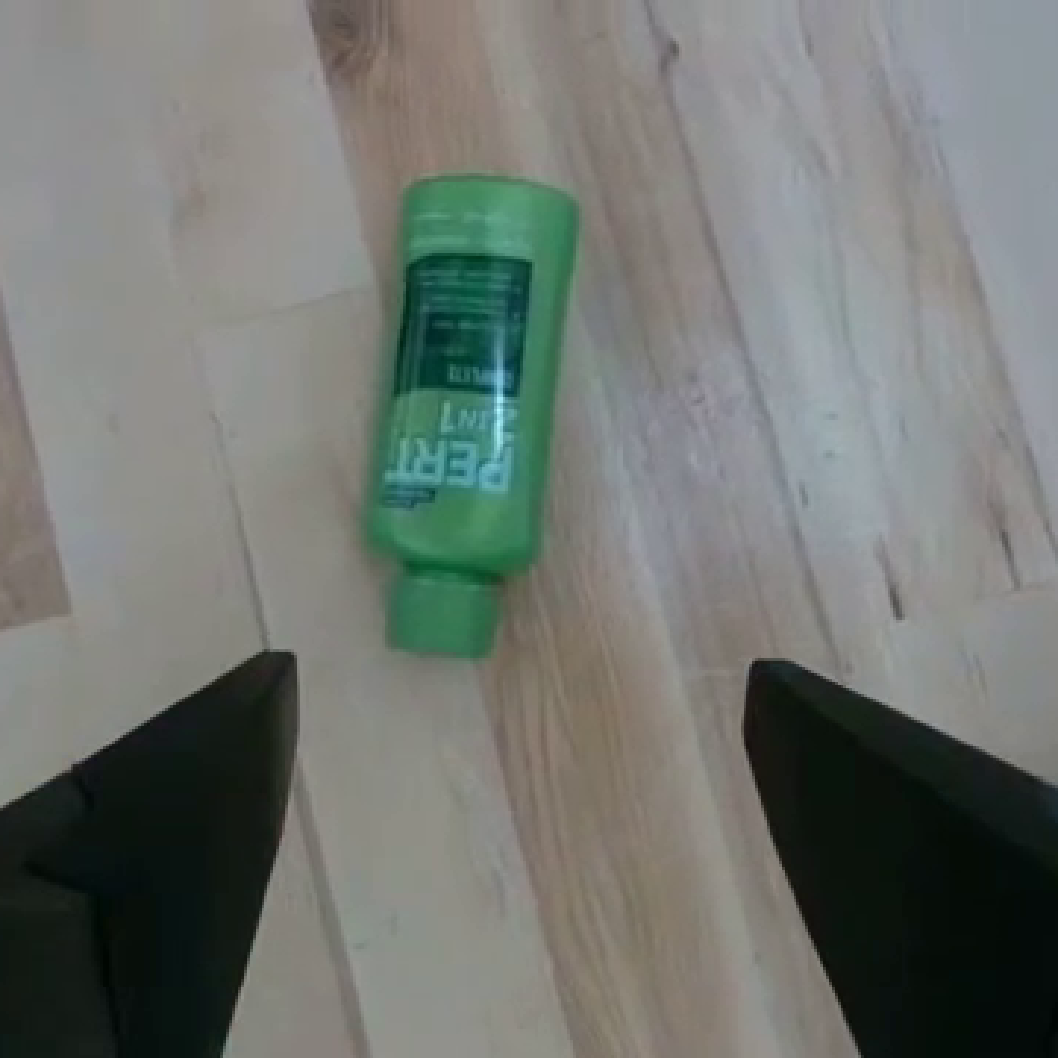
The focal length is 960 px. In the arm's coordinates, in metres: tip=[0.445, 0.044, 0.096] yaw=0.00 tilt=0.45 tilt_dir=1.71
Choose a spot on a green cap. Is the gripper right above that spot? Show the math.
Green cap: at (442, 612)
Where the gripper would land: (515, 660)
Gap right in the image ≈ -0.015 m
Gap up in the image ≈ 0.011 m
Image right, in the arm's axes = (cos(yaw), sin(yaw)) = (cos(0.00), sin(0.00)) = (1.000, 0.000)
Image up, in the arm's axes = (-sin(yaw), cos(yaw)) = (0.000, 1.000)
Move = gap right * image right + gap up * image up = -0.015 * (1.000, 0.000) + 0.011 * (0.000, 1.000) = (-0.015, 0.011) m
Target = tip + move = (0.445, 0.044) + (-0.015, 0.011) = (0.430, 0.055) m
Distance to move = sqrt((-0.015)^2 + 0.011^2) = 0.019 m
Lined up (within 0.02 m)? 0.019 < 0.02, so yes
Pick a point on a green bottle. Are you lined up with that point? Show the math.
Green bottle: at (486, 224)
Where the gripper would land: (515, 660)
Gap right in the image ≈ -0.006 m
Gap up in the image ≈ 0.089 m
Image right, in the arm's axes = (cos(yaw), sin(yaw)) = (cos(0.00), sin(0.00)) = (1.000, 0.000)
Image up, in the arm's axes = (-sin(yaw), cos(yaw)) = (0.000, 1.000)
Move = gap right * image right + gap up * image up = -0.006 * (1.000, 0.000) + 0.089 * (0.000, 1.000) = (-0.006, 0.089) m
Target = tip + move = (0.445, 0.044) + (-0.006, 0.089) = (0.439, 0.133) m
Distance to move = sqrt((-0.006)^2 + 0.089^2) = 0.089 m
Lined up (within 0.02 m)? 0.089 >= 0.02, so no
